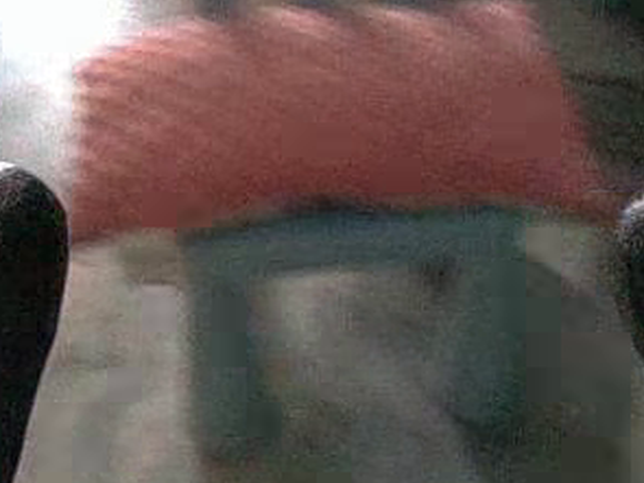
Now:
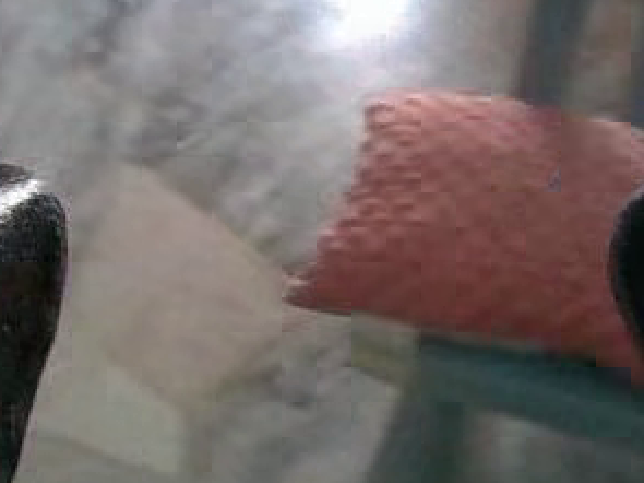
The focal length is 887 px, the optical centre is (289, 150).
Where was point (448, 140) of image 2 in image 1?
[152, 68]
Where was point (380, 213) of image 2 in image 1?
[115, 147]
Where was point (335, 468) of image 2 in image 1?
[160, 407]
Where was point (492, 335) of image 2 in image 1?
[238, 208]
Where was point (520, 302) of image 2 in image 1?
[251, 172]
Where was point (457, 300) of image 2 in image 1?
[200, 190]
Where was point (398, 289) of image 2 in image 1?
[148, 200]
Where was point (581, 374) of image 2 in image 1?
[321, 216]
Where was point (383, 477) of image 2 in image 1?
[200, 388]
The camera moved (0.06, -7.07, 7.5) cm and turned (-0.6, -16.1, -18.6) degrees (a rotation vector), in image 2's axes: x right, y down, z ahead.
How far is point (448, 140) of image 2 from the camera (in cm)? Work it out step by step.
Same point in image 1: (152, 68)
Lens distortion: small
Without the rotation = (152, 68) rotated by (0.6, 16.1, 18.6) degrees = (434, 60)
Shift in y = 60 - 140 = -80 px
Pixels from centre = 60 - 150 = -90 px
Depth = (focal length × move down - pixels from centre × move ahead) / shift = (887 × (-7.07) - (-90) × 7.5) / (-80) = (-6271.09 - (-675)) / (-80) = -5596.09 / (-80) = 70.0 cm
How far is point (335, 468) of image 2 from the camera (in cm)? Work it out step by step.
Same point in image 1: (160, 407)
Lens distortion: small
Without the rotation = (160, 407) rotated by (0.6, 16.1, 18.6) degrees = (334, 380)
Shift in y = 380 - 468 = -88 px
Pixels from centre = 380 - 150 = 230 px
Depth = (focal length × move down - pixels from centre × move ahead) / shift = (887 × (-7.07) - 230 × 7.5) / (-88) = (-6271.09 - 1725) / (-88) = -7996.09 / (-88) = 90.9 cm
